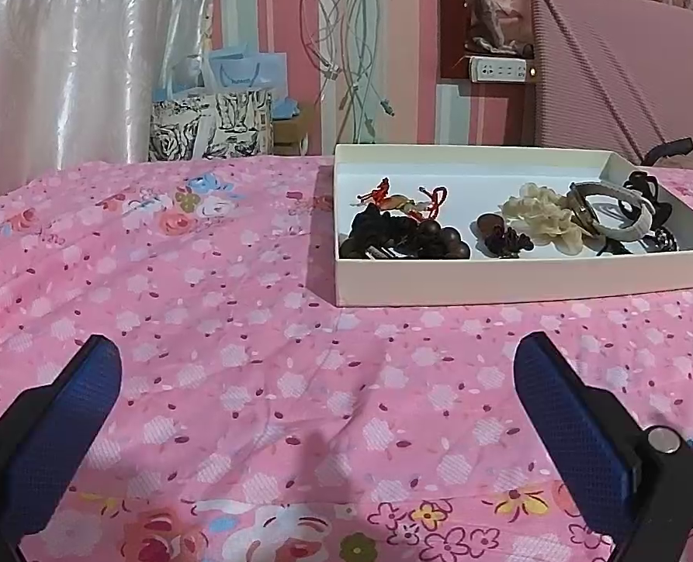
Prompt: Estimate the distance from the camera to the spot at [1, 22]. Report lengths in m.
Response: approx. 0.348 m

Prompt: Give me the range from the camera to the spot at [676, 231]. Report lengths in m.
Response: approx. 0.370 m

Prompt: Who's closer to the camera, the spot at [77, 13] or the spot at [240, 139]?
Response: the spot at [77, 13]

